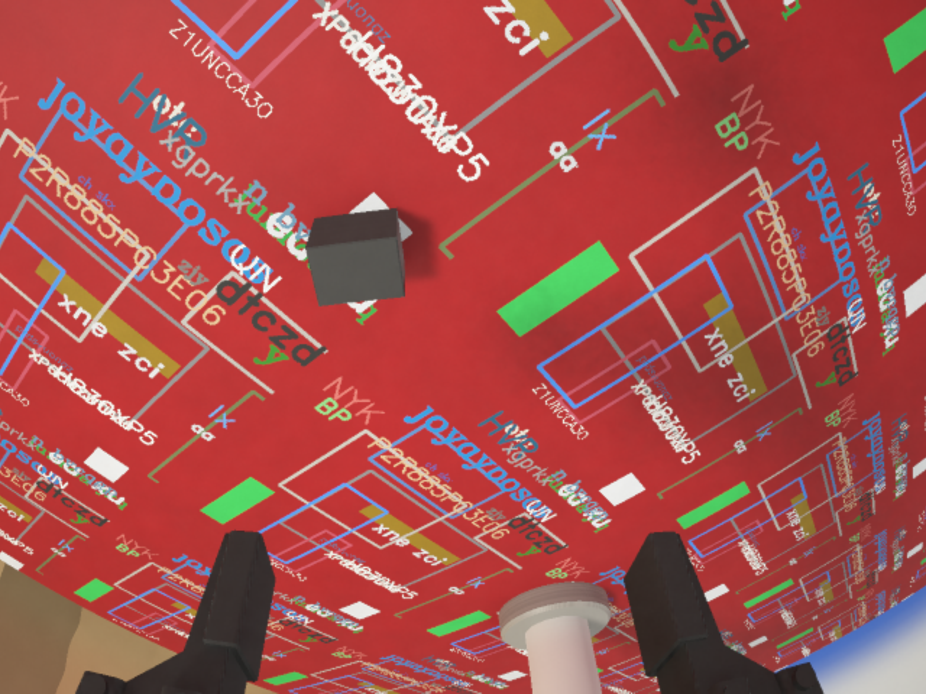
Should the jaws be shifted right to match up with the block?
nope

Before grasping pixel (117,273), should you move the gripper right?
nope

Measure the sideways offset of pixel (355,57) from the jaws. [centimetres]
3.0 centimeters to the left

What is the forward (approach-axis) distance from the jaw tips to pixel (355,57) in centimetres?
14.4 centimeters

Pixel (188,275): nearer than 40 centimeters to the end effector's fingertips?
yep

